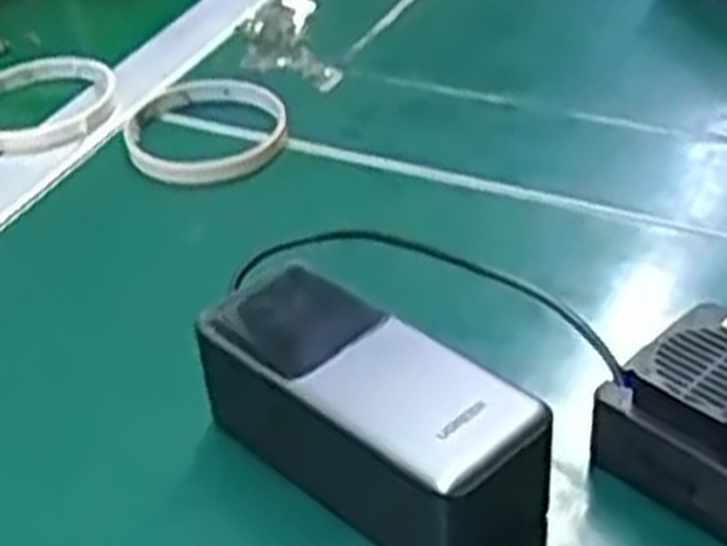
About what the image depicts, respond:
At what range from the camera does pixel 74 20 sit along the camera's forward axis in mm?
803

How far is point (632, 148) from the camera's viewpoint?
60.0cm

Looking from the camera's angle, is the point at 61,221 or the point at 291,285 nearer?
the point at 291,285

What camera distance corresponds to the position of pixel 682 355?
16.22 inches

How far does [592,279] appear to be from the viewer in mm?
534

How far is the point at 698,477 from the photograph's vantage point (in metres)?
0.401

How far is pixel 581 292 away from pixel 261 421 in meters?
0.169

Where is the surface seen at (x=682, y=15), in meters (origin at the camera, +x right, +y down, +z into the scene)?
(0.180, -0.144, 0.694)

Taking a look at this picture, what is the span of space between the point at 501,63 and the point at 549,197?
11.6 cm

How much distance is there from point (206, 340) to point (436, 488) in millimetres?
110

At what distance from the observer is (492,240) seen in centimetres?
55.4

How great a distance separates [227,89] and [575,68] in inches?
7.18

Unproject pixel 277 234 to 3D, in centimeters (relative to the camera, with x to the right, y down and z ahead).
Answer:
(-3.9, -1.7, 56.3)

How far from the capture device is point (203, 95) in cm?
64.9

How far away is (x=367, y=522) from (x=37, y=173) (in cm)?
27.6

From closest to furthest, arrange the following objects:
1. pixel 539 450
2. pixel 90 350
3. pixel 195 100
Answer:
1. pixel 539 450
2. pixel 90 350
3. pixel 195 100

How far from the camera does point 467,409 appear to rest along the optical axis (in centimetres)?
39.6

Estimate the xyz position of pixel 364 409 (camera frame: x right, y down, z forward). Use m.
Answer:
(0.000, 0.044, 0.396)

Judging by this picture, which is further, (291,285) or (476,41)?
(476,41)

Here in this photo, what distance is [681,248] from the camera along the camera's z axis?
0.544 metres

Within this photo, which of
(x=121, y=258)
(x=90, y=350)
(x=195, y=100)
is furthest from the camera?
(x=195, y=100)

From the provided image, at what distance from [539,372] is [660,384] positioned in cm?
9.1

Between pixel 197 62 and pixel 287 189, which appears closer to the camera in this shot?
pixel 287 189
